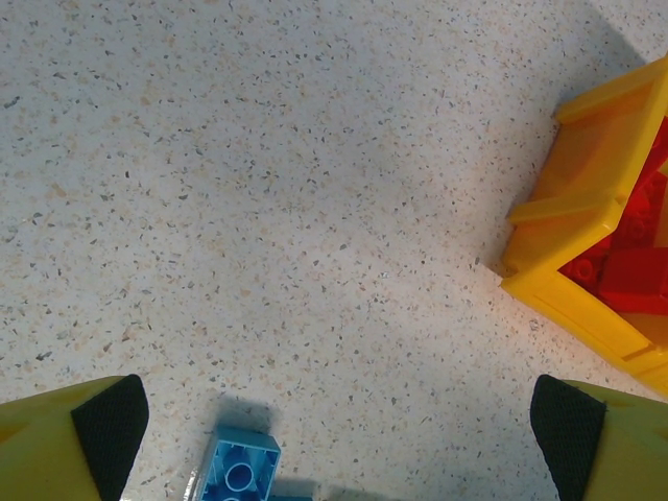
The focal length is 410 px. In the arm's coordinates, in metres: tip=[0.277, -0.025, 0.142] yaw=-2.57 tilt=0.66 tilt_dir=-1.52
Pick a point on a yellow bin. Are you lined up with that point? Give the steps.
Yellow bin: at (611, 124)
Going straight down, the gripper lands at: (249, 334)
Error right in the picture ≈ 0.208 m
Error up in the picture ≈ 0.125 m
Picture right, in the arm's axes = (cos(yaw), sin(yaw)) = (cos(-2.57), sin(-2.57)) = (-0.841, -0.541)
Picture up, in the arm's axes = (-sin(yaw), cos(yaw)) = (0.541, -0.841)
Move = error right * picture right + error up * picture up = 0.208 * (-0.841, -0.541) + 0.125 * (0.541, -0.841) = (-0.107, -0.218) m
Goal = tip + move = (0.277, -0.025) + (-0.107, -0.218) = (0.170, -0.243) m
Distance to move = sqrt((-0.107)^2 + (-0.218)^2) = 0.243 m
Lined up (within 0.02 m)? 0.243 >= 0.02, so no
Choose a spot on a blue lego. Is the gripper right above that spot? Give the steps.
Blue lego: at (244, 461)
Going straight down, the gripper lands at: (249, 334)
Error right in the picture ≈ -0.004 m
Error up in the picture ≈ -0.058 m
Picture right, in the arm's axes = (cos(yaw), sin(yaw)) = (cos(-2.57), sin(-2.57)) = (-0.841, -0.541)
Picture up, in the arm's axes = (-sin(yaw), cos(yaw)) = (0.541, -0.841)
Move = error right * picture right + error up * picture up = -0.004 * (-0.841, -0.541) + (-0.058) * (0.541, -0.841) = (-0.028, 0.051) m
Goal = tip + move = (0.277, -0.025) + (-0.028, 0.051) = (0.249, 0.026) m
Distance to move = sqrt((-0.028)^2 + 0.051^2) = 0.058 m
Lined up (within 0.02 m)? 0.058 >= 0.02, so no
